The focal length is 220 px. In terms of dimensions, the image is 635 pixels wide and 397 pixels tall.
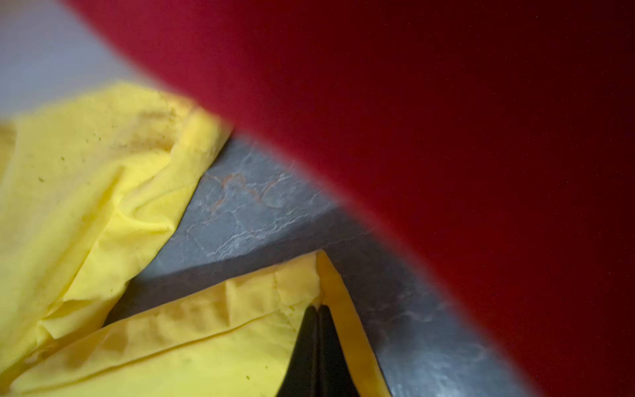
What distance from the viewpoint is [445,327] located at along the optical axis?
0.345 ft

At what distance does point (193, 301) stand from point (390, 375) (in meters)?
0.108

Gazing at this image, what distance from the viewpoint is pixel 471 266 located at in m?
0.105

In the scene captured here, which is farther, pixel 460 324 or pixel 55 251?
pixel 55 251

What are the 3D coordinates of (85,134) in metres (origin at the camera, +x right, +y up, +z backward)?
(-0.161, 0.039, -0.156)

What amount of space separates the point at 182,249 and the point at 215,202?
1.39 inches

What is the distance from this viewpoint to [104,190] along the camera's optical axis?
144 millimetres

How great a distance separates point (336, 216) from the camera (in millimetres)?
123

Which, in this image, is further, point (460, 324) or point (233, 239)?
point (233, 239)

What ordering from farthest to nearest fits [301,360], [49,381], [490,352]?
[49,381], [490,352], [301,360]

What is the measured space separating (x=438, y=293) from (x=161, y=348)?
145mm

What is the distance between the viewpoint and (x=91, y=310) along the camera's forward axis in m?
0.136

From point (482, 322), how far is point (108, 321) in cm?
21.7

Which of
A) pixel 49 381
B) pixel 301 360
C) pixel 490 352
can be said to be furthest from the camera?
pixel 49 381

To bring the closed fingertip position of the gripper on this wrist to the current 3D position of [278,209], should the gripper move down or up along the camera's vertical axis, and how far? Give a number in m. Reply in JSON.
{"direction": "up", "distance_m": 0.042}

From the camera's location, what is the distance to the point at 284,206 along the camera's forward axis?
0.426 feet

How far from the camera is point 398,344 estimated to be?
10.9 cm

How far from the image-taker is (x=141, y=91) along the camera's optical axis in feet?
0.508

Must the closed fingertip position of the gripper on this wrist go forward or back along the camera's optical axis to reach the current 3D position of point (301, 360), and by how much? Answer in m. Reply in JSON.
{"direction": "back", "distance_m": 0.029}

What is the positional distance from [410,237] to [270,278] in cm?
7.4

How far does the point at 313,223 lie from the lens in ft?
0.410

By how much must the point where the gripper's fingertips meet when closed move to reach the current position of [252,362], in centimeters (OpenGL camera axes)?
(-3.0, -3.0, -1.9)

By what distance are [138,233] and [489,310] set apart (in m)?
0.199

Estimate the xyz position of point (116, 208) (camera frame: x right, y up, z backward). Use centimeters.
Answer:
(-12.9, -0.9, -14.5)

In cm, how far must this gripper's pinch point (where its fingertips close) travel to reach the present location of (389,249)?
5.1

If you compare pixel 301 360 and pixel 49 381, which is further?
pixel 49 381

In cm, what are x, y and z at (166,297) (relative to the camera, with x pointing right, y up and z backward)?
(-9.2, -6.1, -13.9)
